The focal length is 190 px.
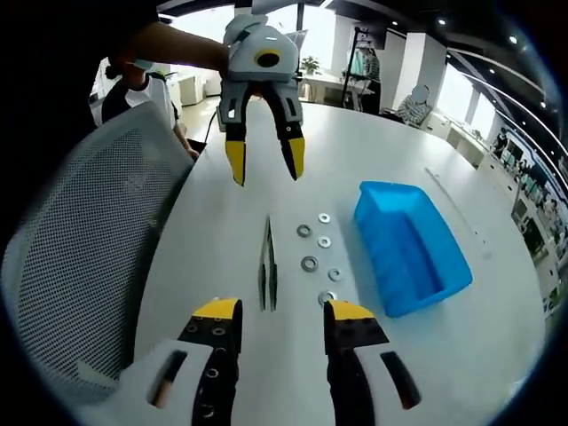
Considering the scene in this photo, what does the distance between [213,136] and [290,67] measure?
0.313 meters

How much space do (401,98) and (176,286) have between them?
15.609ft

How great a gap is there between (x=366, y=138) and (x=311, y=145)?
0.211 metres

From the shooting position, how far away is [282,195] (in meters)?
0.273

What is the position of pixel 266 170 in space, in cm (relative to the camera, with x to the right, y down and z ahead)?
(-3.2, -7.8, 31.3)

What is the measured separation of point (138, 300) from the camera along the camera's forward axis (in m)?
0.163

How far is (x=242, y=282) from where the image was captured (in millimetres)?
179

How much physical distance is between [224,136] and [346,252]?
377mm

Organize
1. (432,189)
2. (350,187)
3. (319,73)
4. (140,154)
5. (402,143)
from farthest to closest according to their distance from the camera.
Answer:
(319,73) → (402,143) → (432,189) → (350,187) → (140,154)

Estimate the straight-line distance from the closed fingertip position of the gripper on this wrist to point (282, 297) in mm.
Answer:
50

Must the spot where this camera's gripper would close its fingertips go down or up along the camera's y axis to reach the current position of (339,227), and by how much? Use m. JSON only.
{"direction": "up", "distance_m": 0.048}

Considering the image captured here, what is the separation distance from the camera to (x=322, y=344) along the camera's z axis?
0.141 metres

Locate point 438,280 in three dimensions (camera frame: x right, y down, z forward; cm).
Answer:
(20.6, 8.5, 17.8)

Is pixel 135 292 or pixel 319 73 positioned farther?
pixel 319 73

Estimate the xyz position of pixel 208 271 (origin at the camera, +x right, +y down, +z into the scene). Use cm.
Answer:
(-8.3, 5.8, 18.3)

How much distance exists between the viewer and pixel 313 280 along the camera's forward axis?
0.186 m

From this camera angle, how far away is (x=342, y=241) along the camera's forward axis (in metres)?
0.224

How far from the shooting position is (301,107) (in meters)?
0.199

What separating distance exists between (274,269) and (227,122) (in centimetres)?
16.5

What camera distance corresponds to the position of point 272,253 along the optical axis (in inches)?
8.11

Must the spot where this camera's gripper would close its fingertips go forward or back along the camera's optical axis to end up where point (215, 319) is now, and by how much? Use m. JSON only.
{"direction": "back", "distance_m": 0.044}

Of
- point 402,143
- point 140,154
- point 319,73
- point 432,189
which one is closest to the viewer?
point 140,154

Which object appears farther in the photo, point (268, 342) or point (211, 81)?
point (211, 81)

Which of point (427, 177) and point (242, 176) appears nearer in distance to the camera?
point (242, 176)

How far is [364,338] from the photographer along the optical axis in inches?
2.53

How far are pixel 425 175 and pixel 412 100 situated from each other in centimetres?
216.3

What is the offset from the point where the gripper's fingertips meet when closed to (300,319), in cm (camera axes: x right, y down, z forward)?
(1.0, 3.5, 3.2)
